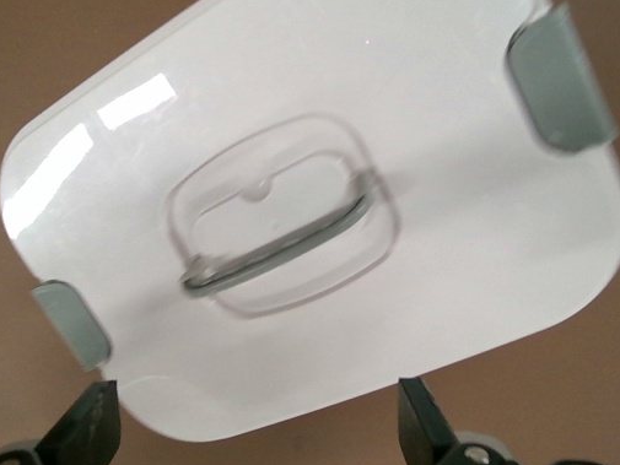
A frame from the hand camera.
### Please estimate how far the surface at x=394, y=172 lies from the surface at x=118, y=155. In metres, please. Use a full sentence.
Measured point to point, the surface at x=394, y=172 and the surface at x=118, y=155 are 0.153 m apart.

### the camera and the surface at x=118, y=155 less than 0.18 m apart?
no

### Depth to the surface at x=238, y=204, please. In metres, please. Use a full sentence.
In camera coordinates, the surface at x=238, y=204 has a depth of 0.266 m.

